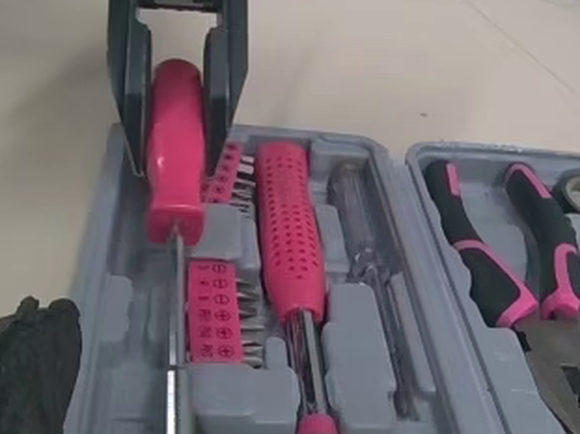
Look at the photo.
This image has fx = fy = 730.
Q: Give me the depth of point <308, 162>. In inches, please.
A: 12.5 inches
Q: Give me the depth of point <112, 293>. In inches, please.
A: 9.3 inches
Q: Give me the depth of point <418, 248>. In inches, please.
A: 10.8 inches
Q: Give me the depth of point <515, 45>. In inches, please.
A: 20.2 inches
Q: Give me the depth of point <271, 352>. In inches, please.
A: 9.1 inches
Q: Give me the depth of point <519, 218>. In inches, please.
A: 12.2 inches
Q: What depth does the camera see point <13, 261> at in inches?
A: 10.2 inches
